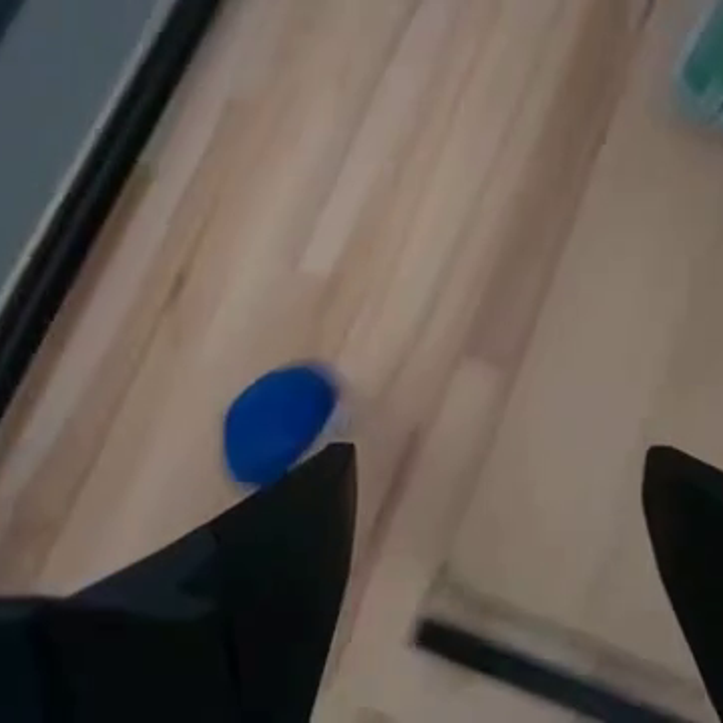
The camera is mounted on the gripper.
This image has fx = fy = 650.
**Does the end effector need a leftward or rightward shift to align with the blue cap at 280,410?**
Left, I think.

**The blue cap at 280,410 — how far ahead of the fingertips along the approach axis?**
18.2 centimeters in the pointing direction.

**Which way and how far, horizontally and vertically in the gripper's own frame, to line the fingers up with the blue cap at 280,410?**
Shift 9.1 centimeters left and 6.7 centimeters down.

